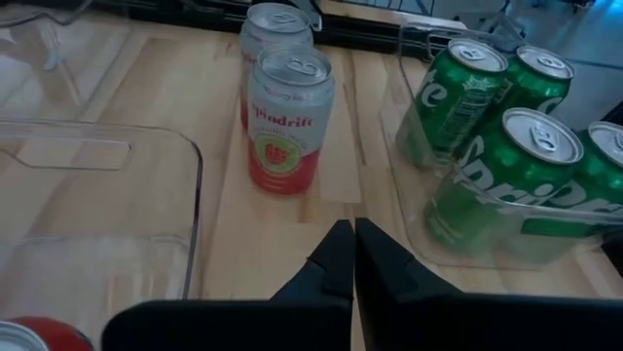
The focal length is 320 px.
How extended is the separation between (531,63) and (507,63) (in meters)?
0.026

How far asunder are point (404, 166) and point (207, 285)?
0.235 m

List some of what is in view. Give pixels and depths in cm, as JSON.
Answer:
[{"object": "green cans", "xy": [506, 146], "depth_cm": 20.9}]

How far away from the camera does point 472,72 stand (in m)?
0.265

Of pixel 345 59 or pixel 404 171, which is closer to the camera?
pixel 404 171

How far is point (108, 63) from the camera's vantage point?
1.267 feet

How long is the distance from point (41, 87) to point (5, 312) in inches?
9.88

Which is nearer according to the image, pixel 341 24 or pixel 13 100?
pixel 13 100

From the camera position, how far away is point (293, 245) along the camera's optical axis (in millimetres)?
270

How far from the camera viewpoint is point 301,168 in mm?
273

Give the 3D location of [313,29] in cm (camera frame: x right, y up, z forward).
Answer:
(-0.5, 22.9, 49.0)

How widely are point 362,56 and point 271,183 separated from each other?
1.033 ft

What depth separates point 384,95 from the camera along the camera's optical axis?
441 mm

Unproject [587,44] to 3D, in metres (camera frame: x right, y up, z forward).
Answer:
(2.428, 1.193, 2.816)

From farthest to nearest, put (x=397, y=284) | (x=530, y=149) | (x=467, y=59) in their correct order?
1. (x=467, y=59)
2. (x=530, y=149)
3. (x=397, y=284)

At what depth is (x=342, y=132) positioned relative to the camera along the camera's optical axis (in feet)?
1.232

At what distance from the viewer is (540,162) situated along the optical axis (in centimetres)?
20.0

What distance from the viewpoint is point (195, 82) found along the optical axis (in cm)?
39.1
